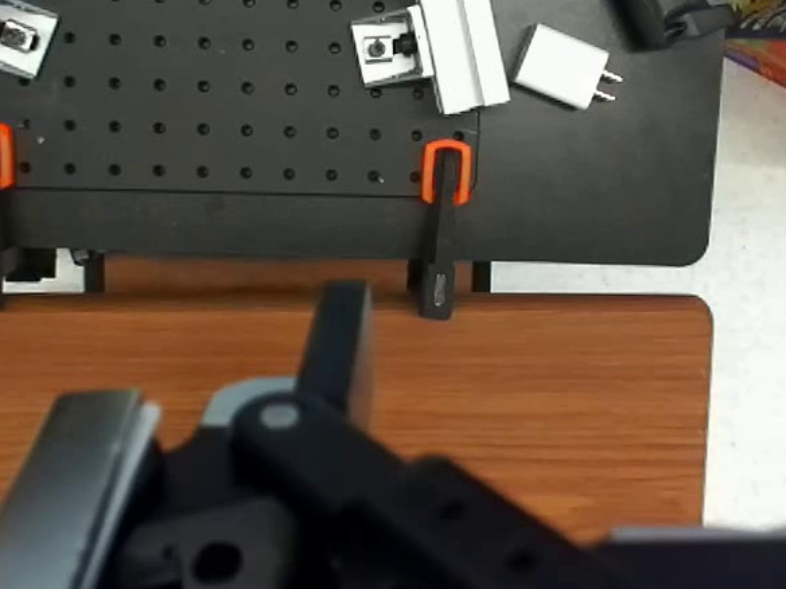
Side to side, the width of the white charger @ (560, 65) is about 5.2 centimetres.
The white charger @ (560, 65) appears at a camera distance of 59.3 centimetres.
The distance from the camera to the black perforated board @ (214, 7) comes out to 57.9 centimetres.
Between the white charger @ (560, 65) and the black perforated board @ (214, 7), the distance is 20.7 centimetres.
